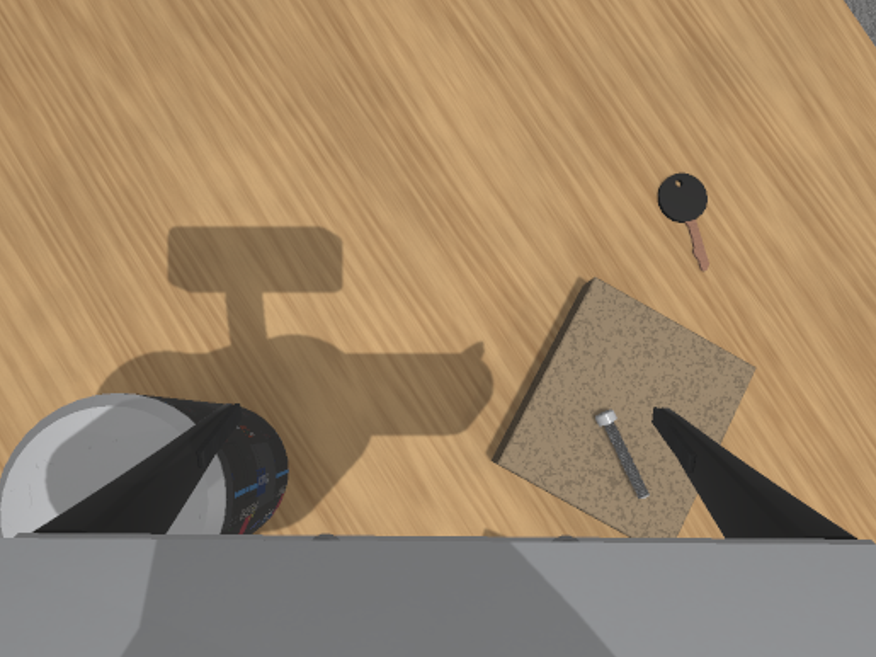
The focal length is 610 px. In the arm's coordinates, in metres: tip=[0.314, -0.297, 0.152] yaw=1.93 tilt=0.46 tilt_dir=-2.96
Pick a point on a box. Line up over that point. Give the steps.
Box: at (625, 380)
Spot straight below the gripper: (419, 417)
Error right in the image: about 0.100 m
Error up in the image: about 0.019 m
Image right, in the arm's axes = (cos(yaw), sin(yaw)) = (cos(1.93), sin(1.93)) = (-0.352, 0.936)
Image up, in the arm's axes = (-sin(yaw), cos(yaw)) = (-0.936, -0.352)
Move = error right * image right + error up * image up = 0.100 * (-0.352, 0.936) + 0.019 * (-0.936, -0.352) = (-0.053, 0.087) m
Goal = tip + move = (0.314, -0.297) + (-0.053, 0.087) = (0.261, -0.210) m
Length of the move = sqrt((-0.053)^2 + 0.087^2) = 0.102 m
Already lined up (within 0.02 m)? 0.102 >= 0.02, so no
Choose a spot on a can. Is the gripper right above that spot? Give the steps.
Can: at (121, 441)
Spot straight below the gripper: (419, 417)
Error right in the image: about -0.093 m
Error up in the image: about -0.009 m
Image right, in the arm's axes = (cos(yaw), sin(yaw)) = (cos(1.93), sin(1.93)) = (-0.352, 0.936)
Image up, in the arm's axes = (-sin(yaw), cos(yaw)) = (-0.936, -0.352)
Move = error right * image right + error up * image up = -0.093 * (-0.352, 0.936) + (-0.009) * (-0.936, -0.352) = (0.041, -0.084) m
Goal = tip + move = (0.314, -0.297) + (0.041, -0.084) = (0.355, -0.381) m
Length of the move = sqrt(0.041^2 + (-0.084)^2) = 0.093 m
Lined up (within 0.02 m)? 0.093 >= 0.02, so no
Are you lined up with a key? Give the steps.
Key: at (686, 208)
Spot straight below the gripper: (419, 417)
Error right in the image: about 0.144 m
Error up in the image: about 0.115 m
Image right, in the arm's axes = (cos(yaw), sin(yaw)) = (cos(1.93), sin(1.93)) = (-0.352, 0.936)
Image up, in the arm's axes = (-sin(yaw), cos(yaw)) = (-0.936, -0.352)
Move = error right * image right + error up * image up = 0.144 * (-0.352, 0.936) + 0.115 * (-0.936, -0.352) = (-0.158, 0.094) m
Goal = tip + move = (0.314, -0.297) + (-0.158, 0.094) = (0.156, -0.203) m
Length of the move = sqrt((-0.158)^2 + 0.094^2) = 0.184 m
Lined up (within 0.02 m)? 0.184 >= 0.02, so no
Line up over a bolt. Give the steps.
Bolt: at (623, 451)
Spot straight below the gripper: (419, 417)
Error right in the image: about 0.096 m
Error up in the image: about -0.016 m
Image right, in the arm's axes = (cos(yaw), sin(yaw)) = (cos(1.93), sin(1.93)) = (-0.352, 0.936)
Image up, in the arm's axes = (-sin(yaw), cos(yaw)) = (-0.936, -0.352)
Move = error right * image right + error up * image up = 0.096 * (-0.352, 0.936) + (-0.016) * (-0.936, -0.352) = (-0.019, 0.095) m
Goal = tip + move = (0.314, -0.297) + (-0.019, 0.095) = (0.295, -0.202) m
Length of the move = sqrt((-0.019)^2 + 0.095^2) = 0.097 m
Already lined up (within 0.02 m)? 0.097 >= 0.02, so no
